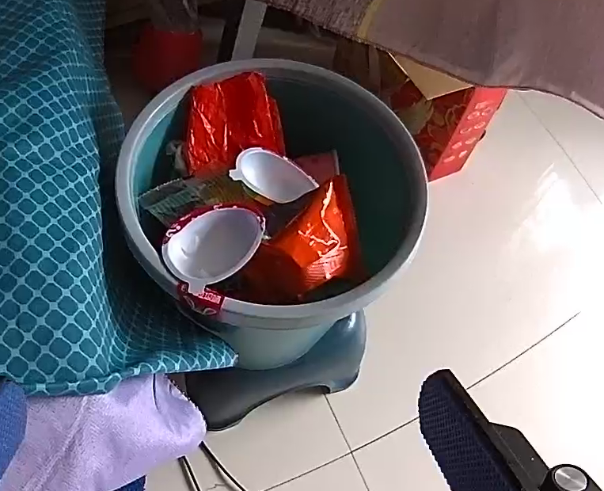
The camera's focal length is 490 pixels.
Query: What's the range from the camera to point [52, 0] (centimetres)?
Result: 36.3
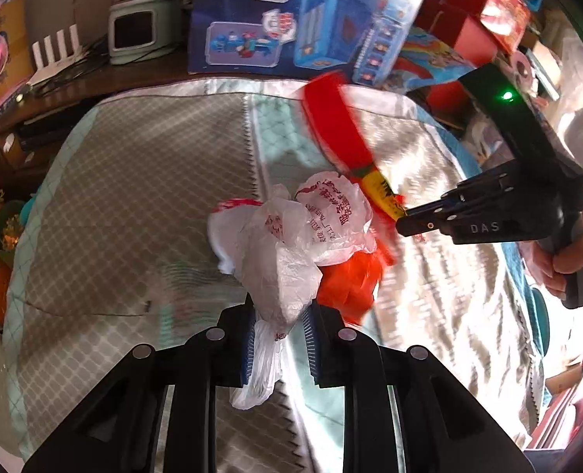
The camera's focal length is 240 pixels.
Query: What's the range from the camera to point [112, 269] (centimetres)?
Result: 15.6
